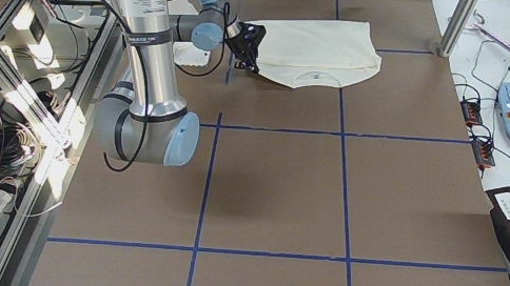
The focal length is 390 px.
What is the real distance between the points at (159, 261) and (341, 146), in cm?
62.1
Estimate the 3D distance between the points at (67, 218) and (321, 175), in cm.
72.0
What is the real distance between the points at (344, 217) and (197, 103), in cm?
60.5
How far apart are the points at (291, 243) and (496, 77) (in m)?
1.095
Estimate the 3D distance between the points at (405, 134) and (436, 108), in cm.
16.1
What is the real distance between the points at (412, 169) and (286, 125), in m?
0.409
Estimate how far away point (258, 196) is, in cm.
111.1
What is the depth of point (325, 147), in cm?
120.7
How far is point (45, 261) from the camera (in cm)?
99.8
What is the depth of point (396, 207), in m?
1.087
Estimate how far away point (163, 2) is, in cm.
70.5
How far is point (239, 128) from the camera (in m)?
1.245
